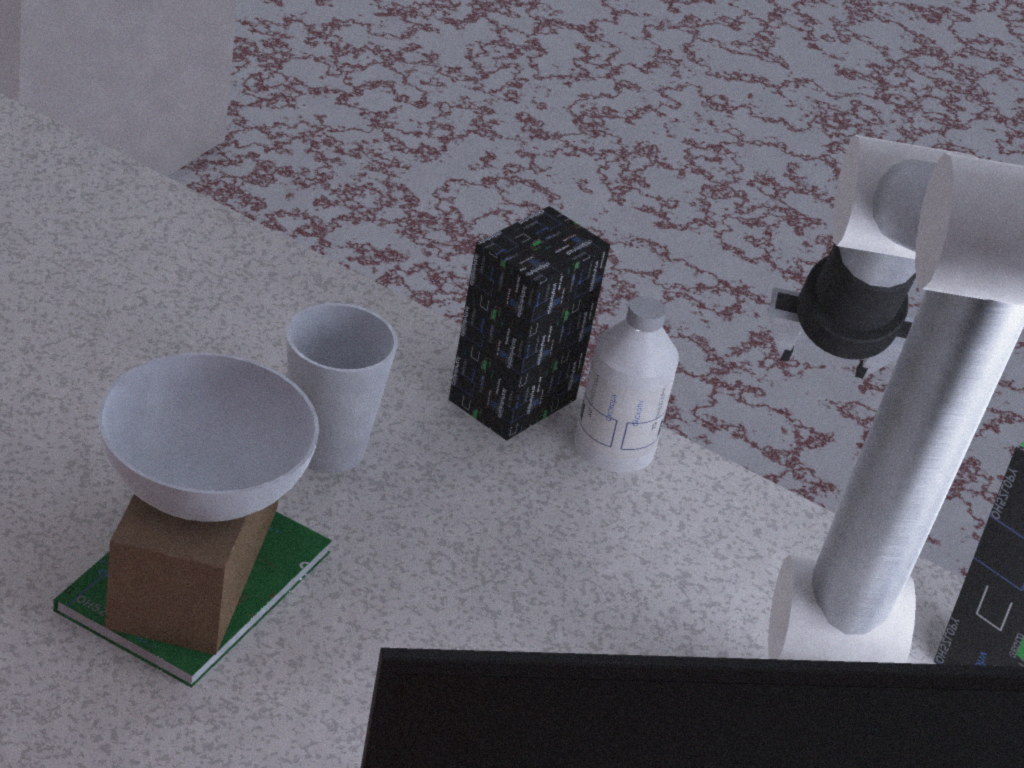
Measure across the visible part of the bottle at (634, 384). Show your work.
Real size ≈ 6.6 cm
Opposite edges: (589, 374), (669, 393)
Size in the image = √((669 − 589)² + (393 − 374)²) = 82 px
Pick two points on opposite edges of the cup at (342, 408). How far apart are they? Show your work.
Real size ≈ 13.4 cm
Opposite edges: (342, 303), (342, 471)
Size in the image = 471 − 303 = 168 px
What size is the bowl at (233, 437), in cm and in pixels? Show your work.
Real size ≈ 15.3 cm
Opposite edges: (100, 437), (317, 437)
Size in the image = 317 − 100 = 217 px
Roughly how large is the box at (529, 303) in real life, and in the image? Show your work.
Real size ≈ 19.3 cm
Opposite edges: (500, 436), (551, 207)
Size in the image = √((551 − 500)² + (436 − 207)²) = 235 px
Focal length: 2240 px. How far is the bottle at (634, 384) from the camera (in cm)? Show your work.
Depth = focal length × real size / size in the image = 2240 × 6.6 / 82 = 180.3 cm
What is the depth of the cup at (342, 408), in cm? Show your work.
Depth = focal length × real size / size in the image = 2240 × 13.4 / 168 = 178.7 cm
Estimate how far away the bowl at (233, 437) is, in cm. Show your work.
Depth = focal length × real size / size in the image = 2240 × 15.3 / 217 = 157.9 cm
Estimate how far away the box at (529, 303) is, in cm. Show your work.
Depth = focal length × real size / size in the image = 2240 × 19.3 / 235 = 184.0 cm
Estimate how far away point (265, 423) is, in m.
1.637
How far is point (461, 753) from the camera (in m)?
1.036
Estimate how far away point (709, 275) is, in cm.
361.5
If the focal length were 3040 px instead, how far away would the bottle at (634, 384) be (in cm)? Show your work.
Depth = focal length × real size / size in the image = 3040 × 6.6 / 82 = 244.7 cm
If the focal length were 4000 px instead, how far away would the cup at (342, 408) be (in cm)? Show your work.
Depth = focal length × real size / size in the image = 4000 × 13.4 / 168 = 319.0 cm
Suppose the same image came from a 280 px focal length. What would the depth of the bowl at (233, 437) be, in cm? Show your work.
Depth = focal length × real size / size in the image = 280 × 15.3 / 217 = 19.7 cm
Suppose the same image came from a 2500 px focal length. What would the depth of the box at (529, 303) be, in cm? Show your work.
Depth = focal length × real size / size in the image = 2500 × 19.3 / 235 = 205.3 cm
